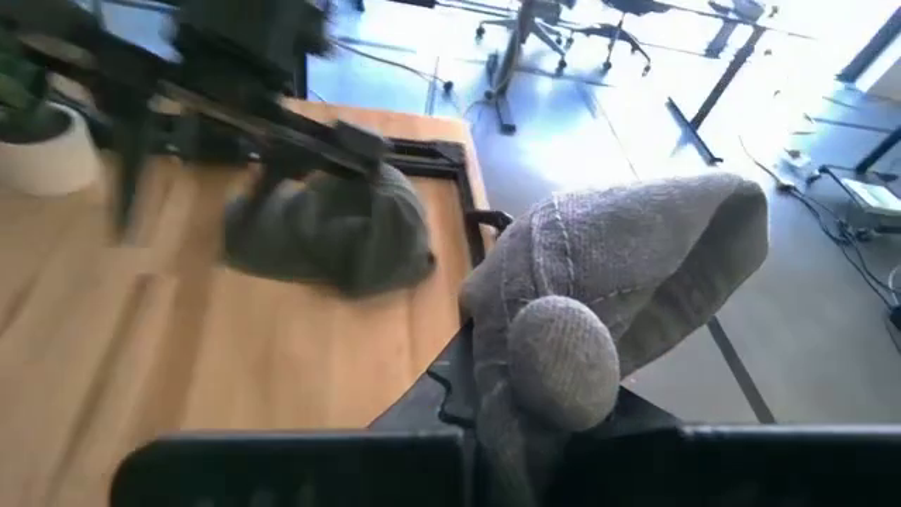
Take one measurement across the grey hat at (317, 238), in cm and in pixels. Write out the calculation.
Physical span ≈ 25.0 cm
Edge pixels: (225, 252), (424, 222)
Apparent span = √((424 - 225)² + (252 - 222)²) = 201 px
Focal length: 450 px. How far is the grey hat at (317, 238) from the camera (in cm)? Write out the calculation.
Distance = focal length · physical span / apparent span = 450 · 25.0 / 201 = 56.0 cm
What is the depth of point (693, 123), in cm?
297.5
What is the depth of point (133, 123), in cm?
22.1
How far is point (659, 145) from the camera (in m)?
2.762
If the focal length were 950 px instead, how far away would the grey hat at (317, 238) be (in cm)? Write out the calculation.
Distance = focal length · physical span / apparent span = 950 · 25.0 / 201 = 118.2 cm
